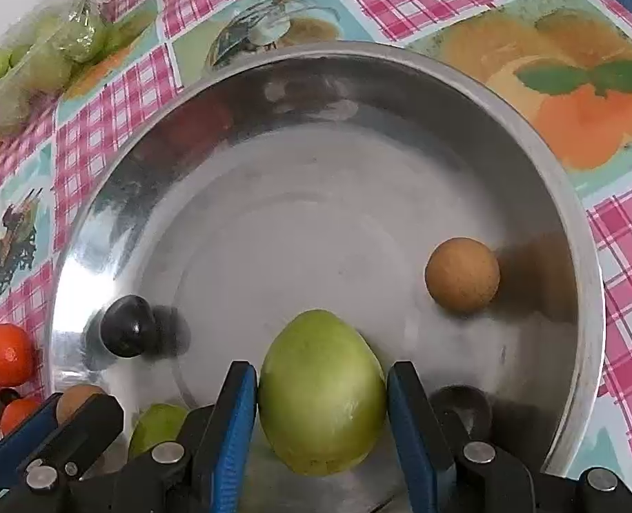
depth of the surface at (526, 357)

It's about 125 millimeters away.

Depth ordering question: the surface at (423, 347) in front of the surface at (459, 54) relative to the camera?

Yes.

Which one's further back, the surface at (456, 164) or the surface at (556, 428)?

The farther one is the surface at (456, 164).

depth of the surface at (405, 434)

I'd estimate 90 millimeters.

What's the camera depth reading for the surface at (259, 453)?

It's 156 millimeters away.

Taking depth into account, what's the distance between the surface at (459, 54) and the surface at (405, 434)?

Close to 175 millimeters.

